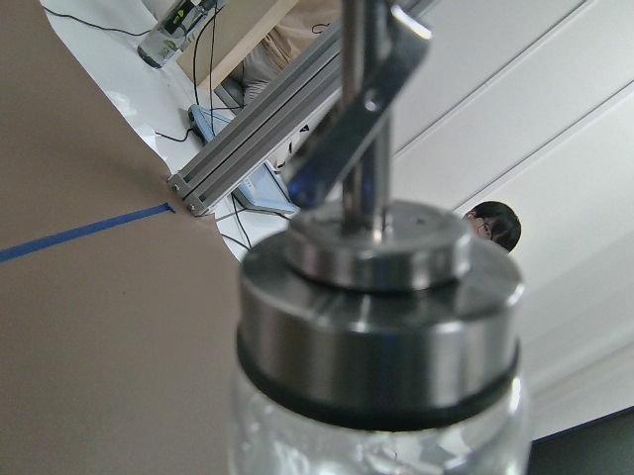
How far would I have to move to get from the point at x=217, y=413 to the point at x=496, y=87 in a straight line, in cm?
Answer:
~222.3 centimeters.
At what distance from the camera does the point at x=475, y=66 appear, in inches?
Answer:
~87.2 inches.
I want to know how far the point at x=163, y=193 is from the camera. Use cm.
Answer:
~59.5 centimeters.
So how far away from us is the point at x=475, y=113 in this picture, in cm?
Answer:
~228.8 centimeters.
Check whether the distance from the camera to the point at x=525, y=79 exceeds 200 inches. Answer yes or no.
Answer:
No.
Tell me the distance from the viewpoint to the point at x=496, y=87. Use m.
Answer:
~2.233 meters.
